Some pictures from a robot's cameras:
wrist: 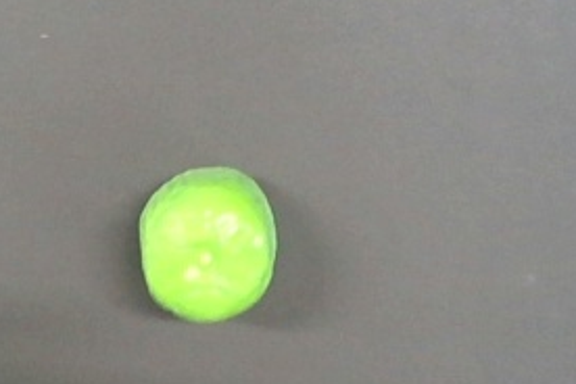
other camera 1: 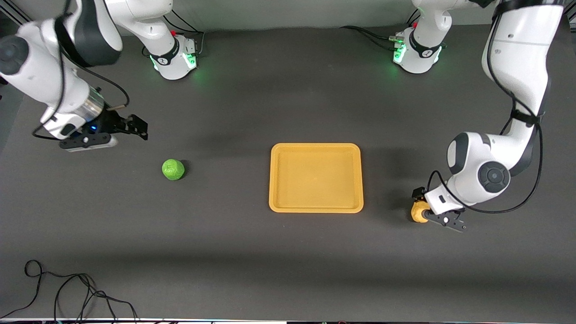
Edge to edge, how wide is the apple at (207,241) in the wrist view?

7 cm.

